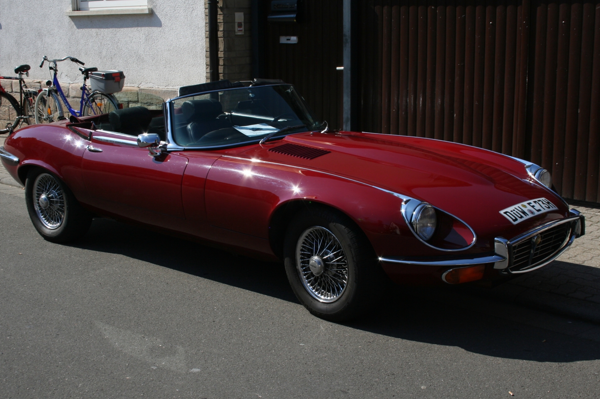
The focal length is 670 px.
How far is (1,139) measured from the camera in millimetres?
11369

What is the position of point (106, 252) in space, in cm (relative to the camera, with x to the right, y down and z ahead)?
(-163, 45, 563)

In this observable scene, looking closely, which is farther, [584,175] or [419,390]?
[584,175]

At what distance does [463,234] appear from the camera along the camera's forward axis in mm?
3732

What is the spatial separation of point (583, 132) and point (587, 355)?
3.59 m

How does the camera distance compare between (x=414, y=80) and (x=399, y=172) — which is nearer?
(x=399, y=172)

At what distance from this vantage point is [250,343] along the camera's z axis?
12.7 feet

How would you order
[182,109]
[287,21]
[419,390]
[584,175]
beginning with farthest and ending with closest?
[287,21]
[584,175]
[182,109]
[419,390]

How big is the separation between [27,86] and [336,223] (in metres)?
9.43

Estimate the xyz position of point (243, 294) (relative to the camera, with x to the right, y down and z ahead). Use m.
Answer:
(-0.39, 0.66, 4.66)

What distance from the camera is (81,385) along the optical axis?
3.36 m

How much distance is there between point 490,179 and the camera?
425cm

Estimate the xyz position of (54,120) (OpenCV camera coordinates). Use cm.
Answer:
(-398, -129, 1081)

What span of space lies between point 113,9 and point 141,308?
23.8ft

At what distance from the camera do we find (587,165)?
6.79 m

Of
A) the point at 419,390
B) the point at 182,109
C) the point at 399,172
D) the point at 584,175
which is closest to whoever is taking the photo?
the point at 419,390

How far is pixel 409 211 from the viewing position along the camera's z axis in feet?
12.2

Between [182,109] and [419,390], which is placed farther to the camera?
[182,109]

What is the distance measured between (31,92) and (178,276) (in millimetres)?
7322

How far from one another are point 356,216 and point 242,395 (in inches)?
46.9

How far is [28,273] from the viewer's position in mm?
5056

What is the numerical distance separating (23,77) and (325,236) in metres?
9.60

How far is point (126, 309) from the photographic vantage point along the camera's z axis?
14.3 ft
